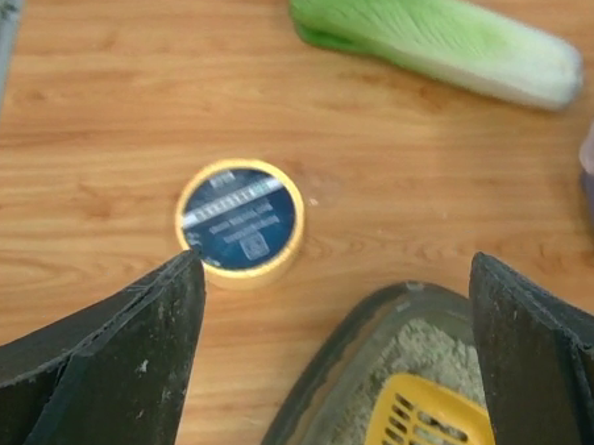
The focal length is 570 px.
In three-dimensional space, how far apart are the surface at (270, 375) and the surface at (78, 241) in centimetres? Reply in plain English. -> It comes to 20.5 cm.
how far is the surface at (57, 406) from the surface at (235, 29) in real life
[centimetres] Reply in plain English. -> approx 58.4 cm
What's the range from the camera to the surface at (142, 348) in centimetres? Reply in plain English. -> About 10.4 cm from the camera.
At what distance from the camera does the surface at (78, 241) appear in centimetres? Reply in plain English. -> Depth: 51.2 cm.
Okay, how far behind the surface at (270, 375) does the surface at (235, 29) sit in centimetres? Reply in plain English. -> About 14.1 cm further away.
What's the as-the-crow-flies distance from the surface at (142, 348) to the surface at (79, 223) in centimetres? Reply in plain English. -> My estimate is 44.7 cm.
